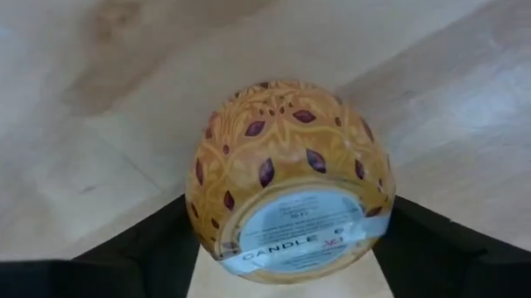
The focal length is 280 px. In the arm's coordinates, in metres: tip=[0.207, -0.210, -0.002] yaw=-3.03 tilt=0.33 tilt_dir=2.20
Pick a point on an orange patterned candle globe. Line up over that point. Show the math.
Orange patterned candle globe: at (290, 176)
Going straight down, the gripper lands at: (279, 196)
Offset right in the picture: about -0.005 m (measured in the arm's xy plane; from this camera angle, the point appears right of the landing spot)
Offset up in the picture: about 0.035 m
Picture right, in the arm's axes = (cos(yaw), sin(yaw)) = (cos(-3.03), sin(-3.03)) = (-0.994, -0.111)
Picture up, in the arm's axes = (-sin(yaw), cos(yaw)) = (0.111, -0.994)
Move = offset right * picture right + offset up * picture up = -0.005 * (-0.994, -0.111) + 0.035 * (0.111, -0.994) = (0.009, -0.034) m
Goal = tip + move = (0.207, -0.210) + (0.009, -0.034) = (0.216, -0.244) m
Length of the move = sqrt(0.009^2 + (-0.034)^2) = 0.035 m
Lined up to begin with (within 0.02 m)? 0.035 >= 0.02, so no
